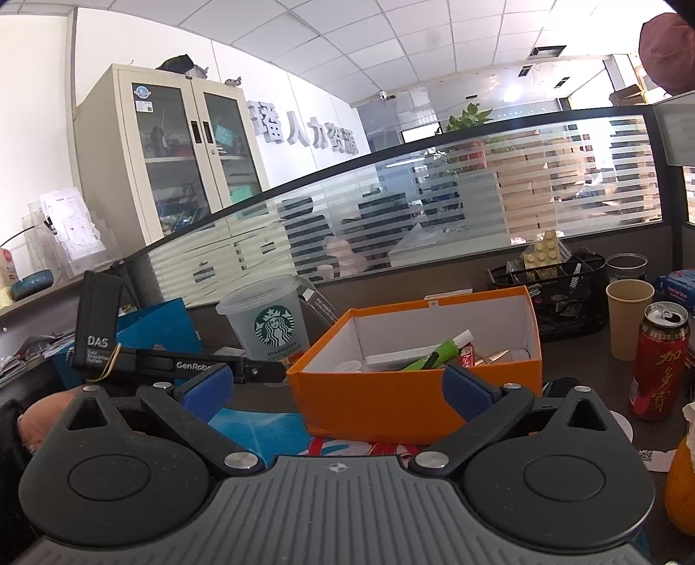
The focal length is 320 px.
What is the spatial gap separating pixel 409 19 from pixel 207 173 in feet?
8.375

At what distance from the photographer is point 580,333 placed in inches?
15.56

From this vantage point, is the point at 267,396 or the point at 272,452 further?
the point at 267,396

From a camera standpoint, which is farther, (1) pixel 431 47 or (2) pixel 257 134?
(1) pixel 431 47

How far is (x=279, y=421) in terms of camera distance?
45.4cm

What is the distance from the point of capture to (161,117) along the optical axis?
1001 millimetres

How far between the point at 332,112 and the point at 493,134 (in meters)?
3.809

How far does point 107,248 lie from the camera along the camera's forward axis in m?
0.939

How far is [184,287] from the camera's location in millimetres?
879

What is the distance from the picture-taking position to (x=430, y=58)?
317.7 centimetres

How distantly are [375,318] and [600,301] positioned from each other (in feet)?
1.214

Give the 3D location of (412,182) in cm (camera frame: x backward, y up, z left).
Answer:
(-54.0, 18.7, -13.4)

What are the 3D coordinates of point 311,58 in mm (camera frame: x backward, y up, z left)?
(-2701, 2342, 248)

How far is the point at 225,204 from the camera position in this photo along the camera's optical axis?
127.8 centimetres

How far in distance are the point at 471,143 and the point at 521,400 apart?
1.698 ft

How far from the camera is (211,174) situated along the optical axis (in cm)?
123.1

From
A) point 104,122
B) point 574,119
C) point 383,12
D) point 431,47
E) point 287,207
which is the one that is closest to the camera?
point 574,119

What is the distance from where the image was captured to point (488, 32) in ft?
8.100

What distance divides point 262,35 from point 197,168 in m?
1.816

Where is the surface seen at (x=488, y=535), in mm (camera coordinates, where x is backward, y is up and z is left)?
(-35, -38, -24)

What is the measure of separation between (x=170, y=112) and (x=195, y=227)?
2.220 feet

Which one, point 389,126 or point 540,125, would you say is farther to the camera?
point 389,126

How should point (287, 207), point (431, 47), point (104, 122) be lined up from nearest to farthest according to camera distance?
1. point (287, 207)
2. point (104, 122)
3. point (431, 47)
